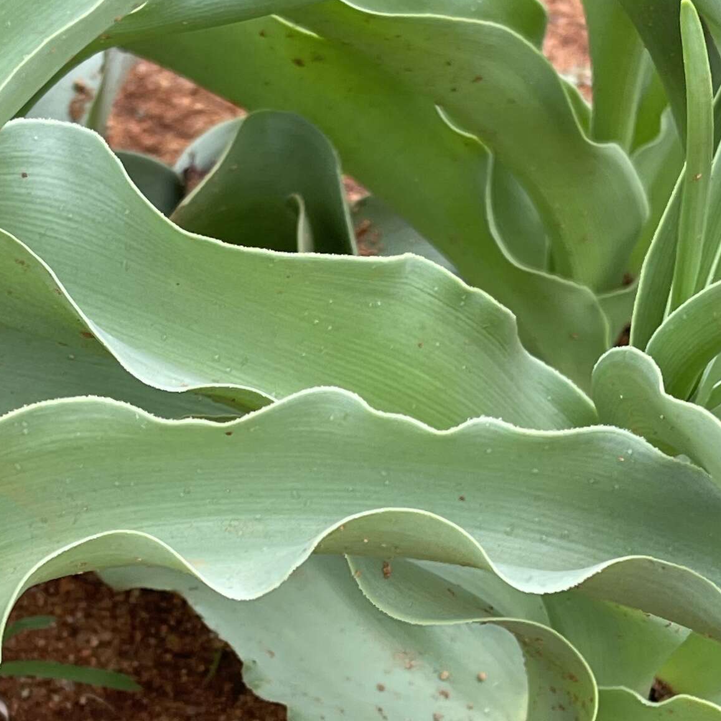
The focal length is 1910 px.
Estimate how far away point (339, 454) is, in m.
0.579
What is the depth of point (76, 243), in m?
0.626
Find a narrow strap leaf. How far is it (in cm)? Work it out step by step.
Location: (693, 158)
Endpoints: (678, 306), (691, 3)
Size in the image = √((691 - 678)² + (306 - 3)²) = 303 px
True size ≈ 9.8 cm
Distance from the camera = focal length · true size / size in the image = 1910 · 9.8 / 303 = 61.8 cm
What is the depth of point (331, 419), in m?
0.569
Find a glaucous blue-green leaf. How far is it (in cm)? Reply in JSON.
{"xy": [254, 305], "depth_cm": 62.9}
